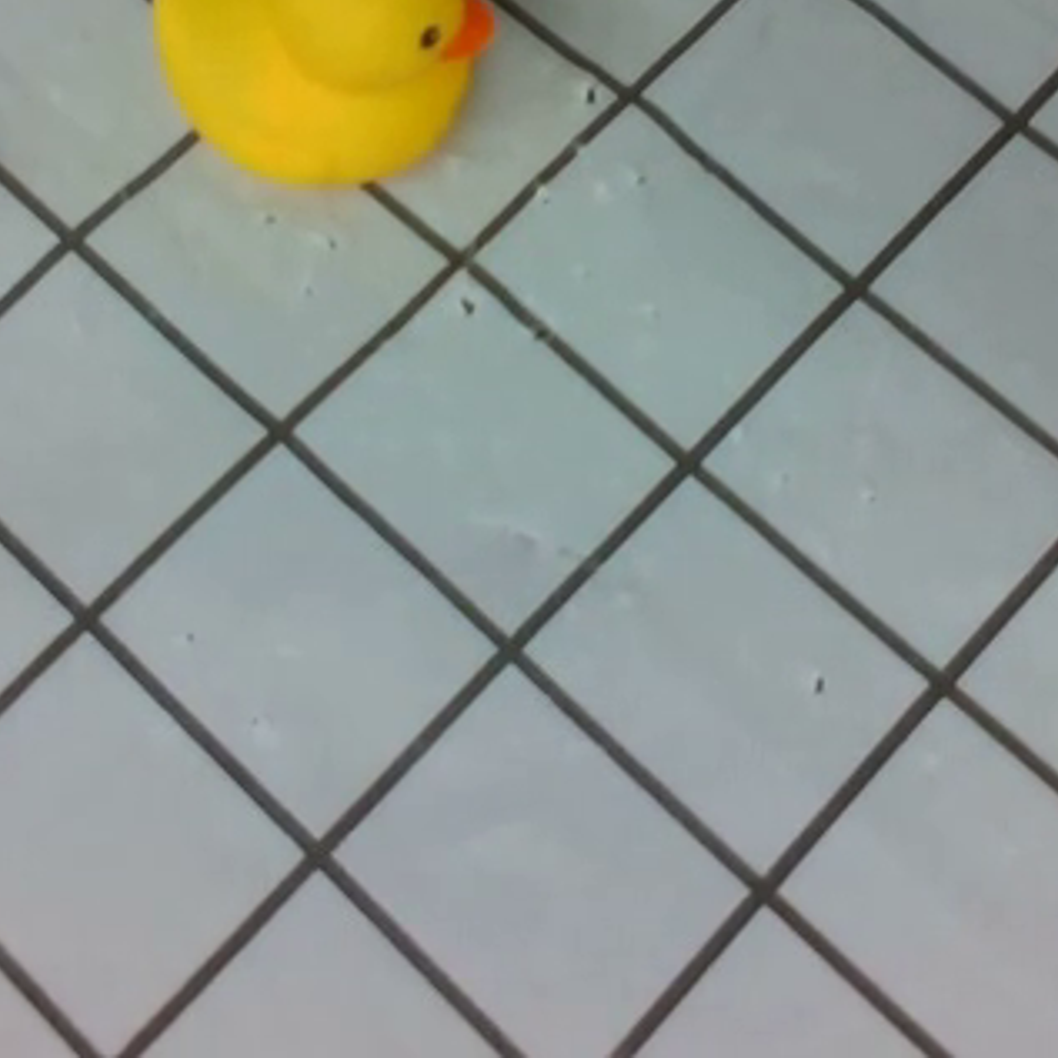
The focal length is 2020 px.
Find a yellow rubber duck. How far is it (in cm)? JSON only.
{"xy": [325, 31], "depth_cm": 29.4}
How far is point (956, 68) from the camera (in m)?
0.330
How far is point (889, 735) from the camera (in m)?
0.290
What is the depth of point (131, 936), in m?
0.281
